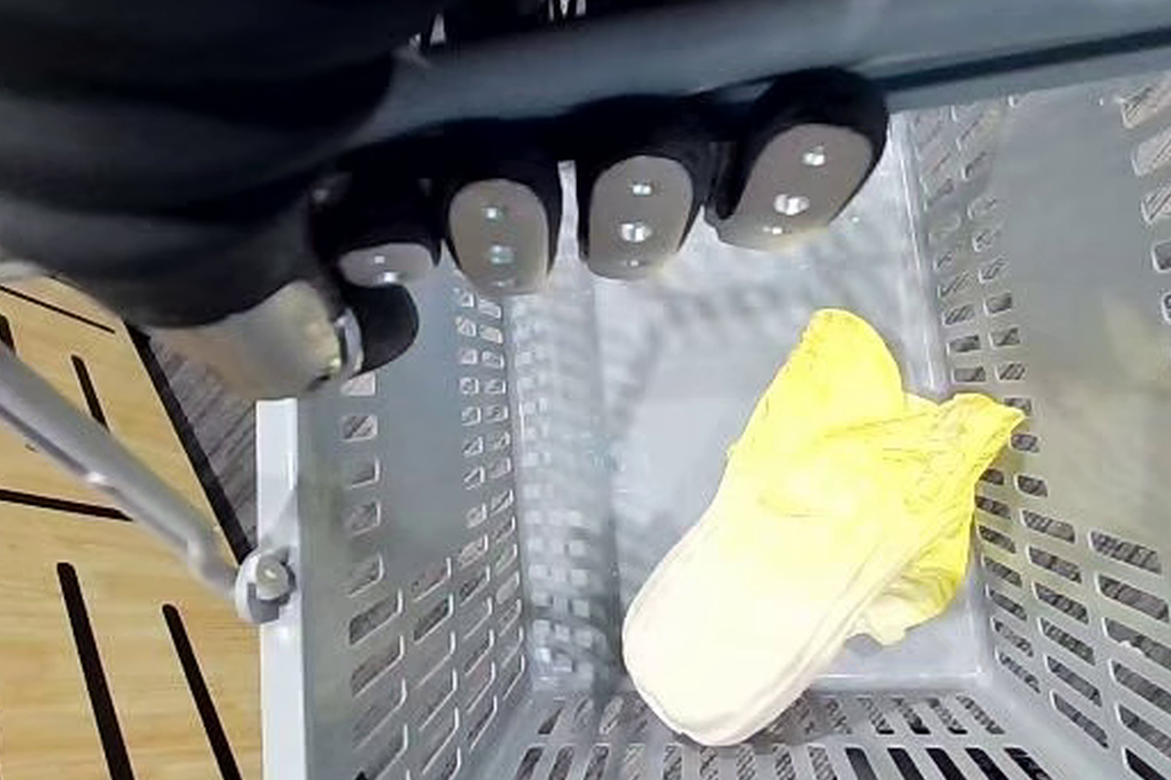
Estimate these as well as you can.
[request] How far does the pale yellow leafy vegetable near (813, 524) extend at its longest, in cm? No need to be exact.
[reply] ~17 centimetres
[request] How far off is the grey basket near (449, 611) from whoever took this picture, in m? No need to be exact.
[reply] ~0.27 metres
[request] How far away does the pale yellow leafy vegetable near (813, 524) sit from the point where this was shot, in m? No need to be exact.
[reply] ~0.28 metres
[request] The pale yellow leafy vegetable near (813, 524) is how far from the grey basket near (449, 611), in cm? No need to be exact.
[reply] ~15 centimetres
